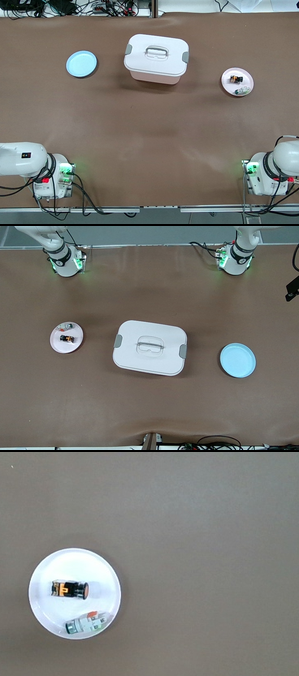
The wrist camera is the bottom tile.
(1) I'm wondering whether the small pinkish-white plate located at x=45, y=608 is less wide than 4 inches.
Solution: no
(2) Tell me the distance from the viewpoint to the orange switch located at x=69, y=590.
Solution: 24 inches
